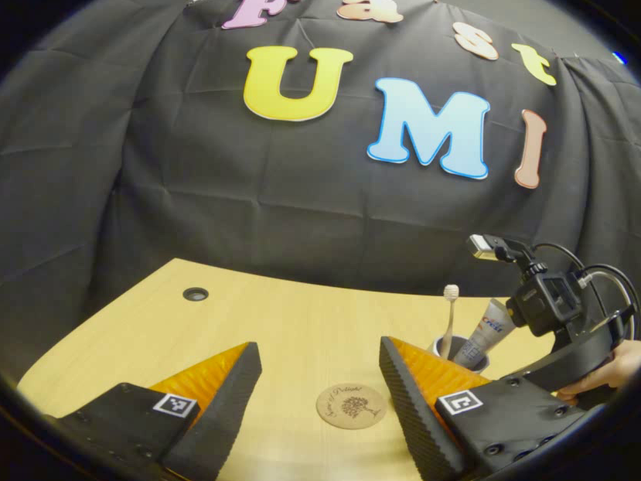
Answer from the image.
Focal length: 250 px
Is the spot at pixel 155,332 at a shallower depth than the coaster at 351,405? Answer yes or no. no
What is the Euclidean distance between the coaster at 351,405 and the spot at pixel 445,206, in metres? 0.621 metres
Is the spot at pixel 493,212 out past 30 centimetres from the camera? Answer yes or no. yes
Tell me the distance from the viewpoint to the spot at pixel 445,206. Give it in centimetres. 64.8 centimetres
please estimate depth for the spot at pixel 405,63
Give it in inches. 21.3 inches
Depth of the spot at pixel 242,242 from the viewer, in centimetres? 69.5 centimetres
